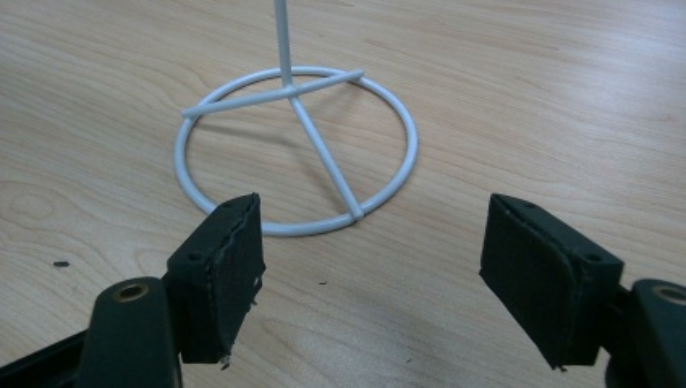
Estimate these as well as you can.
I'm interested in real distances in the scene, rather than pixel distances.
Pixel [384, 52] and pixel [342, 110] sit about 0.078 m from each other.
From pixel [164, 44] to pixel [241, 277] it is 0.260 m.
Between pixel [429, 337] and pixel [241, 277], the lens is nearest to pixel [241, 277].
